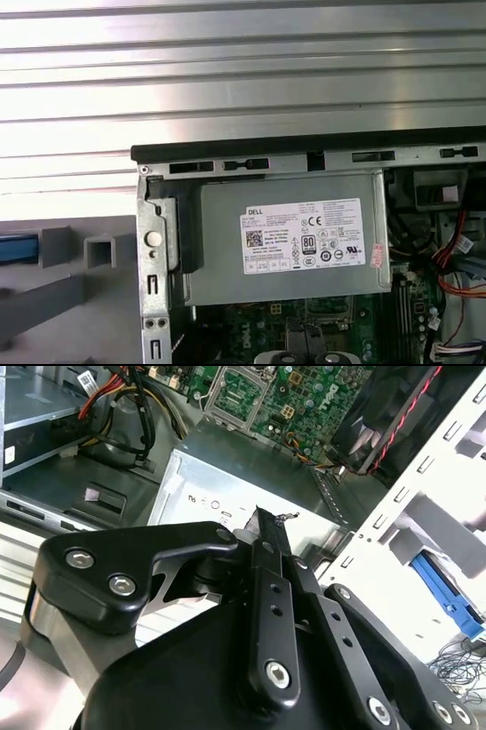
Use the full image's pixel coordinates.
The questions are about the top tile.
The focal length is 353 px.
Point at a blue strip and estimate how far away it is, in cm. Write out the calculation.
Location: (18, 247)
Opposite edges: (18, 235), (20, 263)
Apparent size = √((20 - 18)² + (263 - 235)²) = 28 px
True size ≈ 2.5 cm
Depth = focal length · true size / apparent size = 353 · 2.5 / 28 = 31.5 cm
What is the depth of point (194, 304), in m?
0.219
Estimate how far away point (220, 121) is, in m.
0.382
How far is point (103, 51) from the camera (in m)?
0.381
